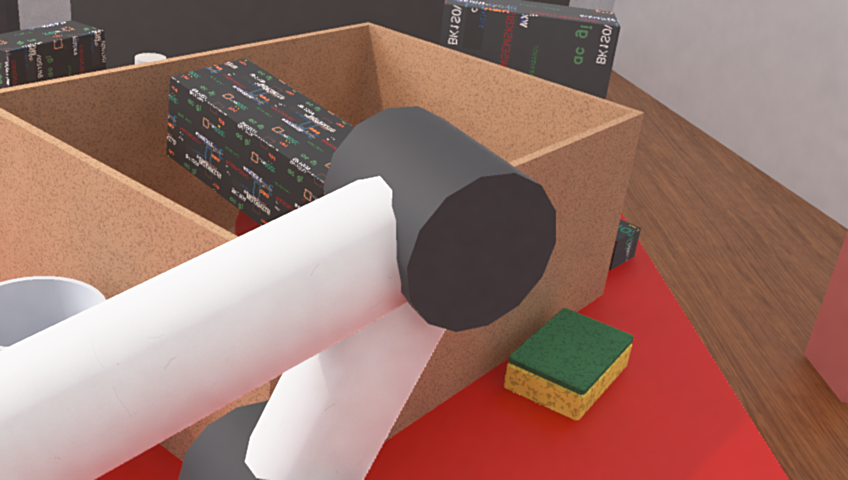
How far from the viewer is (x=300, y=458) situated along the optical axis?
0.384m

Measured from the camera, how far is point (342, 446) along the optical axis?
1.257 ft

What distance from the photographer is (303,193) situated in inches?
24.57

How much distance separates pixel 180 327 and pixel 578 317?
1.542 feet

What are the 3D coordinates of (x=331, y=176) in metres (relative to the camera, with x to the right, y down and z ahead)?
(-0.038, -0.026, 0.391)

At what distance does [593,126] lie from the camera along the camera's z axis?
2.565 ft

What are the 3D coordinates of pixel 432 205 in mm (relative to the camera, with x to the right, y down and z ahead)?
(3, -12, 338)

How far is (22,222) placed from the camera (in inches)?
24.58

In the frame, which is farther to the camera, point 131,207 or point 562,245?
point 562,245

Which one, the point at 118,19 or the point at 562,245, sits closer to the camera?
the point at 562,245

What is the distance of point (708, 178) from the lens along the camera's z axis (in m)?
3.554

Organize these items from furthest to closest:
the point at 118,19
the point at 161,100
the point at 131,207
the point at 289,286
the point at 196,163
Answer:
1. the point at 118,19
2. the point at 161,100
3. the point at 196,163
4. the point at 131,207
5. the point at 289,286

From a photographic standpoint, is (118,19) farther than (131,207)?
Yes

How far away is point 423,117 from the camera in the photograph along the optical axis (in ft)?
1.278

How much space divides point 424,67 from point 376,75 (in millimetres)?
62

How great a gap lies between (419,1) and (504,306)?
96.7 cm

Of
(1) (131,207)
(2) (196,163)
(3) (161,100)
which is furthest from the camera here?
(3) (161,100)

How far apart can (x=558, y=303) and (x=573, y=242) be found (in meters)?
0.055

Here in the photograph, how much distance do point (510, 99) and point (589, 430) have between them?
12.22 inches

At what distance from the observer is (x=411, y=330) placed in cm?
37.3

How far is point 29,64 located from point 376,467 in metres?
0.418

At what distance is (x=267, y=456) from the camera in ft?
1.278

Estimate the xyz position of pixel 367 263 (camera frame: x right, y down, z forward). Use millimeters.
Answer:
(-21, 9, 342)
